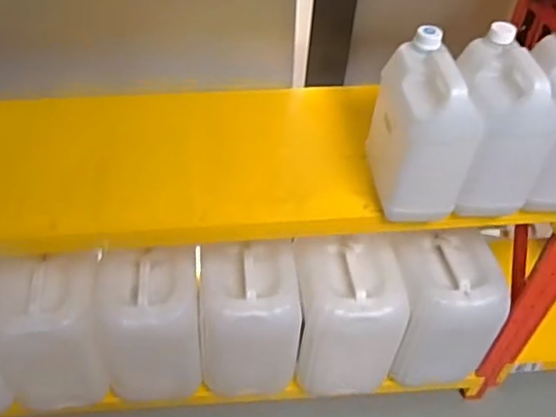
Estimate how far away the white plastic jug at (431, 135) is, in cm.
96.1
